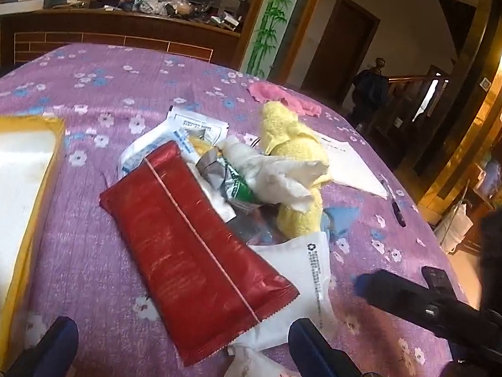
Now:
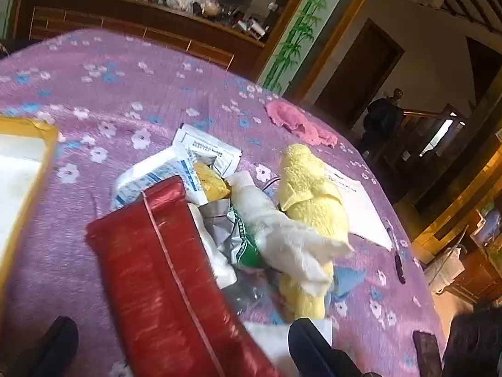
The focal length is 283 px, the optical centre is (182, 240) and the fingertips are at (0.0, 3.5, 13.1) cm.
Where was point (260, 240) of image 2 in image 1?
[250, 179]
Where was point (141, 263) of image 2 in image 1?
[150, 208]
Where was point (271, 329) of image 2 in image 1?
[272, 248]
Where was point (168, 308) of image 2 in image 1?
[178, 239]
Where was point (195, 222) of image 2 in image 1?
[193, 173]
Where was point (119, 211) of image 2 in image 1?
[125, 176]
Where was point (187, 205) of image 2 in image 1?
[184, 162]
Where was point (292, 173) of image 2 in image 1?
[269, 123]
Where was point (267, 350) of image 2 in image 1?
[271, 260]
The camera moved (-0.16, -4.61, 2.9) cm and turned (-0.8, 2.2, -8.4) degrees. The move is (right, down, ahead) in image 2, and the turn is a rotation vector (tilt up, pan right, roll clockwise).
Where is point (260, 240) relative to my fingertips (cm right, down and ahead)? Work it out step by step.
Match in image 1: (250, 179)
Lens distortion: small
With the camera's turn undone = (250, 179) rotated by (0.8, -2.2, 8.4) degrees = (247, 185)
Shift in y = 185 − 240 = -55 px
Pixels from centre = 185 − 240 = -55 px
Depth = (focal length × move down − pixels from centre × move ahead) ÷ shift = (283 × (-4.61) − (-55) × 2.9) ÷ (-55) = (-1304.63 − (-159.5)) ÷ (-55) = -1145.13 ÷ (-55) = 20.8 cm
Right of the camera ≈ 5.9 cm
Down from the camera ≈ 0.0 cm
From the fingertips = (right, down, depth) − fingertips = (5.9, 0.0, 20.8) − (0.0, 3.5, 13.1) = (5.9, -3.5, 7.7) cm
Would the fingertips close on that exact spot? no
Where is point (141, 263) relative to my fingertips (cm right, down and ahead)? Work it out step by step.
Match in image 1: (150, 208)
Lens distortion: small
With the camera's turn undone = (150, 208) rotated by (0.8, -2.2, 8.4) degrees = (144, 199)
Shift in y = 199 − 263 = -64 px
Pixels from centre = 199 − 240 = -41 px
Depth = (focal length × move down − pixels from centre × move ahead) ÷ shift = (283 × (-4.61) − (-41) × 2.9) ÷ (-64) = (-1304.63 − (-118.9)) ÷ (-64) = -1185.73 ÷ (-64) = 18.5 cm
Right of the camera = (x − centre x) × depth ÷ focal length = (141 − 182) × 18.5 ÷ 283 = -2.7 cm
Down from the camera = (y − centre y) × depth ÷ focal length = (263 − 240) × 18.5 ÷ 283 = 1.5 cm
From the fingertips = (right, down, depth) − fingertips = (-2.7, 1.5, 18.5) − (0.0, 3.5, 13.1) = (-2.7, -2.0, 5.4) cm
Would the fingertips close on that exact spot? no
